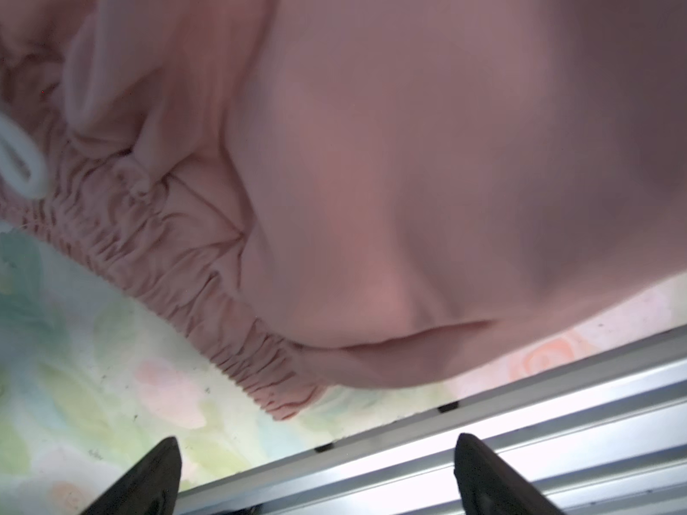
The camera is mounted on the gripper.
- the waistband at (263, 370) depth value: 10 centimetres.
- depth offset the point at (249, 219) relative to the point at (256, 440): -4 centimetres.
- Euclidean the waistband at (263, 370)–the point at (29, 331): 12 centimetres.
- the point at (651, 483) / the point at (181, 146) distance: 22 centimetres.
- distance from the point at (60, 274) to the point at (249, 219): 10 centimetres.
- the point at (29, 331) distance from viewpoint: 12 centimetres.
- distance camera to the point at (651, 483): 13 centimetres.
